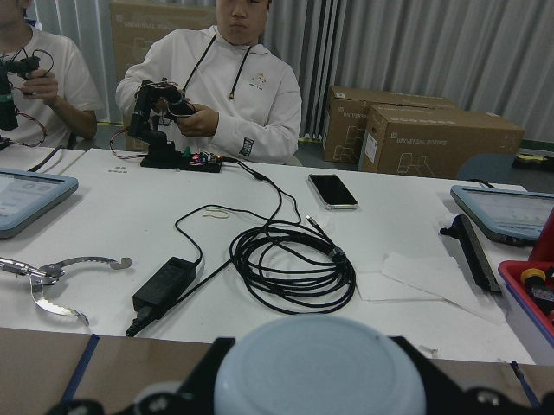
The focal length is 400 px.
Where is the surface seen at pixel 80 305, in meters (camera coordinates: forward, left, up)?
(0.584, 0.295, -0.147)

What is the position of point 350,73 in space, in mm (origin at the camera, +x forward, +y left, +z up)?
(3069, -523, 1013)

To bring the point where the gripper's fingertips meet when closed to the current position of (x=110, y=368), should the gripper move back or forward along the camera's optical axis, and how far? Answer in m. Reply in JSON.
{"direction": "forward", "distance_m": 0.254}

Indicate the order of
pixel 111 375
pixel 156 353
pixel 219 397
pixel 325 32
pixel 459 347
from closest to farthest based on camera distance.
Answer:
1. pixel 219 397
2. pixel 111 375
3. pixel 156 353
4. pixel 459 347
5. pixel 325 32

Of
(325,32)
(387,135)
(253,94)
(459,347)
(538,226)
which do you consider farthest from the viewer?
(325,32)

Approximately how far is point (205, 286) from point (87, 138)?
1023 millimetres

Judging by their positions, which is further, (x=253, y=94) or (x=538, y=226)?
(x=253, y=94)

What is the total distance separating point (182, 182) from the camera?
94.2cm

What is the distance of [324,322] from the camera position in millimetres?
135

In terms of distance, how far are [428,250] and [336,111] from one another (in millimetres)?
2144

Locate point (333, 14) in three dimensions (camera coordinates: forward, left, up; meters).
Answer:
(2.861, -0.371, 1.366)

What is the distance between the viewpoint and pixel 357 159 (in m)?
2.938

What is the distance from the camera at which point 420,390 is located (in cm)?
11.2

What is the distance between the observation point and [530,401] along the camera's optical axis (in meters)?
0.426

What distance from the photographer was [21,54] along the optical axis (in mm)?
1251

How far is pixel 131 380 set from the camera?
404 mm

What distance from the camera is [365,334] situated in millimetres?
130

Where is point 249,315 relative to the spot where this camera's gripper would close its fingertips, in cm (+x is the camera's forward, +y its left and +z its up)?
(44.2, 5.9, -10.5)

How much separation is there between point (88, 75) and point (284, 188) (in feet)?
2.967

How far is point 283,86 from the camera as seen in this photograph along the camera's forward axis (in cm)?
136.0

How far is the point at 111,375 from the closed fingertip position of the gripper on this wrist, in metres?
0.329

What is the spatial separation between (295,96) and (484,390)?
1354mm

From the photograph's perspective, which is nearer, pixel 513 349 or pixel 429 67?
pixel 513 349

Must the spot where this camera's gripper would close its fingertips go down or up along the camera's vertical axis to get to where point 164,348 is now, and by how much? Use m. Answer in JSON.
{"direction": "down", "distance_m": 0.099}

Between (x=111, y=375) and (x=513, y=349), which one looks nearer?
(x=111, y=375)

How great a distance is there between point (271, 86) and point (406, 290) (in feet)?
2.905

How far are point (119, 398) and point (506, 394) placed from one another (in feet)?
1.315
